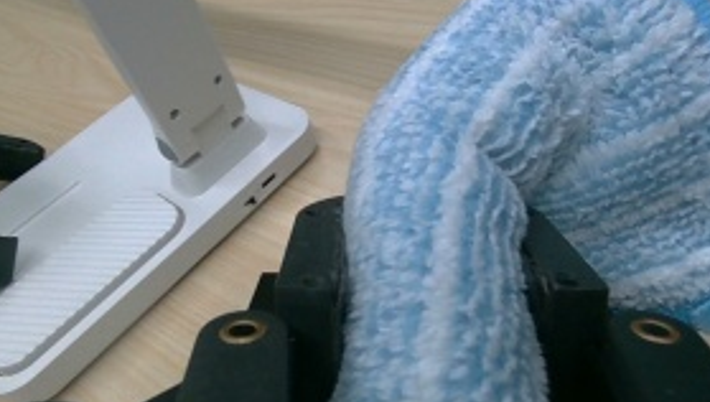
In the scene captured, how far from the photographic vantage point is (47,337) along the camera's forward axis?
0.206 m

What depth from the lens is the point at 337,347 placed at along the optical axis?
0.240ft

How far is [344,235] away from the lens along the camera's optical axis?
8.7 cm

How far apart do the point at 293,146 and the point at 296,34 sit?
12.0 cm

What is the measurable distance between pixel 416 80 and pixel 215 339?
5.2 cm

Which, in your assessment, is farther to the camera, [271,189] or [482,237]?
[271,189]

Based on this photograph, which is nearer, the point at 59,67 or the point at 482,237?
the point at 482,237

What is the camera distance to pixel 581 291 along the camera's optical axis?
0.072m

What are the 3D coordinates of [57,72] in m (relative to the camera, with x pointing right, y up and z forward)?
(-0.200, 0.087, 0.375)

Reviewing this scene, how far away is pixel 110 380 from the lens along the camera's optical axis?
210 mm

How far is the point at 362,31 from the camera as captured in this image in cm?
32.9

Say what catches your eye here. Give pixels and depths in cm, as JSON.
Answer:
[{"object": "folded blue microfibre cloth", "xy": [614, 92], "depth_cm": 9.0}]

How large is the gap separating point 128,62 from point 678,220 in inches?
6.95

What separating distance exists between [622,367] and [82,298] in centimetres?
20.4

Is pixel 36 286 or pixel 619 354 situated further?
pixel 36 286

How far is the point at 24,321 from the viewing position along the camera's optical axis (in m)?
0.215

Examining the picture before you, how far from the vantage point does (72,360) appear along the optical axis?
20.7cm

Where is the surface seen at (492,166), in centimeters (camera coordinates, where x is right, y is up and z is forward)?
(2.2, 0.5, 8.8)
